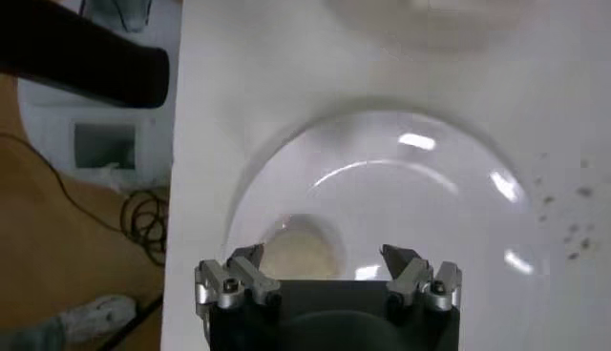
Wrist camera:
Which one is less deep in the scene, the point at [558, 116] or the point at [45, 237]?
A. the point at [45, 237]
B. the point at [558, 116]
B
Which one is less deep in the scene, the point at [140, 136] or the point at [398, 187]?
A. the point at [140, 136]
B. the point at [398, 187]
B
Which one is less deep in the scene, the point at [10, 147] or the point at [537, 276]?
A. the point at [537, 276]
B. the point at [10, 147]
A
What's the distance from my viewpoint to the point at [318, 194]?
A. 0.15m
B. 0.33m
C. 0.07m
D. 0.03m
B
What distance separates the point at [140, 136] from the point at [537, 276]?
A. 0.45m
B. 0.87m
B
